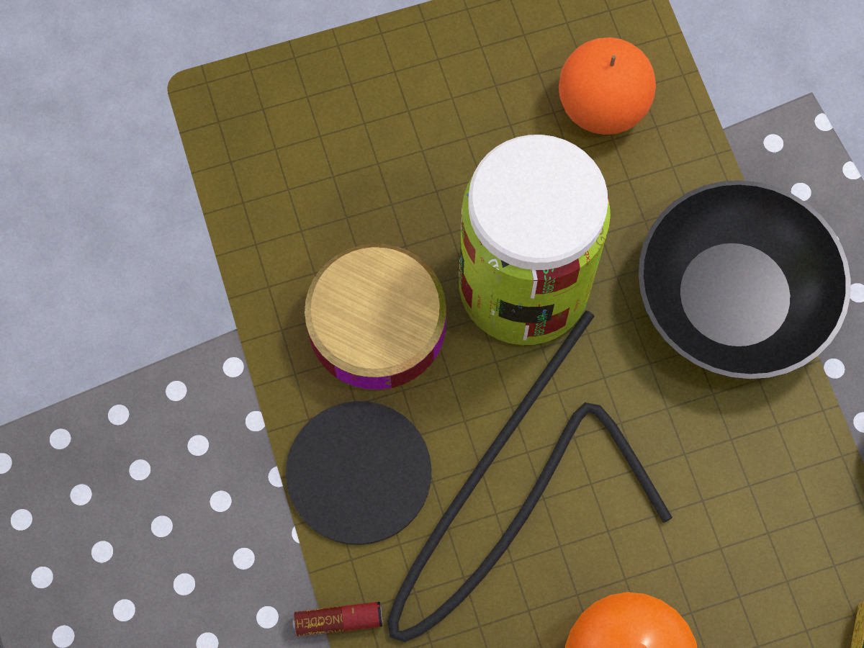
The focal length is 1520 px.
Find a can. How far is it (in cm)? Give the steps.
Pixel: (376, 316)
Edge pixels: (375, 243), (375, 389)
Size in the image = 389 - 243 = 146 px
Actual size ~ 8.8 cm
Depth = focal length * actual size / size in the image = 1520 * 8.8 / 146 = 91.6 cm
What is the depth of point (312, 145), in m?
0.98
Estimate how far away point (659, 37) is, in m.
1.00
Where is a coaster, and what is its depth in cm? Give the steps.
Pixel: (358, 472)
Edge pixels: (286, 473), (430, 473)
Size in the image = 430 - 286 = 144 px
Actual size ~ 8.6 cm
Depth = focal length * actual size / size in the image = 1520 * 8.6 / 144 = 90.8 cm
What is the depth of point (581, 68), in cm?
94.0
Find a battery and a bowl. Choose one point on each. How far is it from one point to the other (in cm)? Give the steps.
Battery: pixel (338, 619), depth ~ 86.8 cm
Bowl: pixel (744, 279), depth ~ 94.5 cm
Offset across the image ~ 31.7 cm
Depth offset = 94.5 - 86.8 = 7.7 cm
Distance = sqrt(offset across the image**2 + depth offset**2) = sqrt(31.7**2 + 7.7**2) = 32.6 cm
